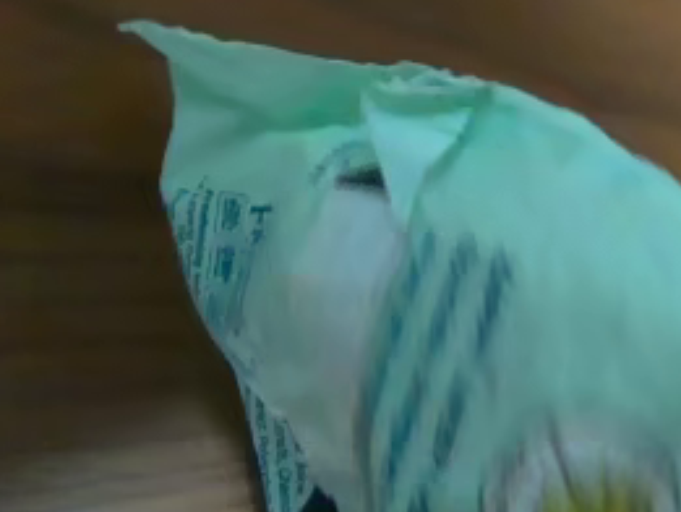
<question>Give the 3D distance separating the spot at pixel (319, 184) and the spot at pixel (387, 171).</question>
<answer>0.9 centimeters</answer>
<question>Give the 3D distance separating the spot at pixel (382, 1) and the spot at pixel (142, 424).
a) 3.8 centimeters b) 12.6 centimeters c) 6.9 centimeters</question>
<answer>c</answer>
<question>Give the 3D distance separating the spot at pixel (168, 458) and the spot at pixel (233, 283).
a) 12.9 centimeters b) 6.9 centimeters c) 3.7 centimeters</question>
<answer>c</answer>
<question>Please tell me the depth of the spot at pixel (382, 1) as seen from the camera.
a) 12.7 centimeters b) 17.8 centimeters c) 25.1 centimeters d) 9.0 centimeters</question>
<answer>a</answer>
